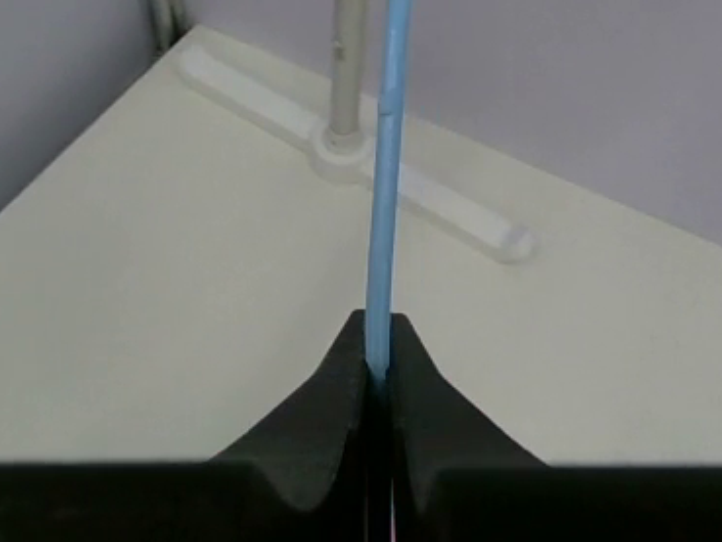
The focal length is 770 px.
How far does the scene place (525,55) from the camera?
602 mm

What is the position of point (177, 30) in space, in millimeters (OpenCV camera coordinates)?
(-186, -245, 770)

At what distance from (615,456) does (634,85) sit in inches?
11.02

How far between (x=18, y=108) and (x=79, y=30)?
0.09 metres

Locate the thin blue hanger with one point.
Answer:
(388, 151)

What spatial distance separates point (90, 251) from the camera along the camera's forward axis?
0.62 meters

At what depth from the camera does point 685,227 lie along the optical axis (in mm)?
659

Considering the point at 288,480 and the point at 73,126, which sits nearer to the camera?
the point at 288,480

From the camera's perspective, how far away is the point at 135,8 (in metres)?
0.73

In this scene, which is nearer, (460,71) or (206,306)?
(206,306)

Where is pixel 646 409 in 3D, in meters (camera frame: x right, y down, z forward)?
(0.216, 0.105, 0.571)

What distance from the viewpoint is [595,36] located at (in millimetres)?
556

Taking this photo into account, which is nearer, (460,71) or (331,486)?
(331,486)

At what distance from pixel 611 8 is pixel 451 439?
520mm

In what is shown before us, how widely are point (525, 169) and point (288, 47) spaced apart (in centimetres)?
25.6

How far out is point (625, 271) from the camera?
2.090ft

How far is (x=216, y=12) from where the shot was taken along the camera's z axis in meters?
0.74

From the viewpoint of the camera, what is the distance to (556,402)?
0.57 m
